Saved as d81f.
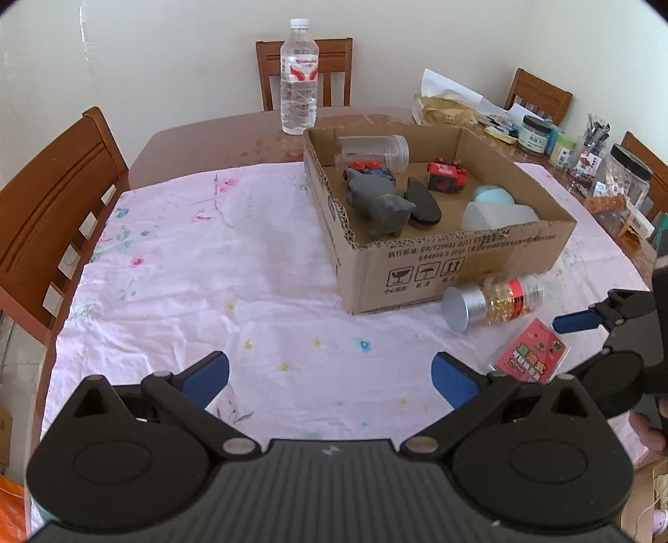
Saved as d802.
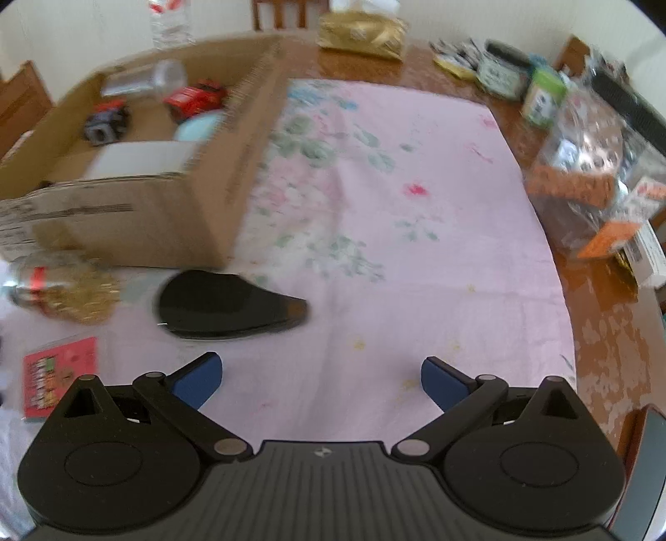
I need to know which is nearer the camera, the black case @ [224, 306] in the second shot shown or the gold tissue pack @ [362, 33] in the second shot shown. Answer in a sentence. The black case is nearer.
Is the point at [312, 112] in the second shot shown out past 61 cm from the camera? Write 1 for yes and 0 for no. 0
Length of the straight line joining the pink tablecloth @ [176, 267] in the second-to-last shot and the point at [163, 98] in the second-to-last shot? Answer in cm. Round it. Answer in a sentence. I get 115 cm.
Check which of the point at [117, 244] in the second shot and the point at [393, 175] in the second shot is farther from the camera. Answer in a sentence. The point at [393, 175] in the second shot sits farther back.
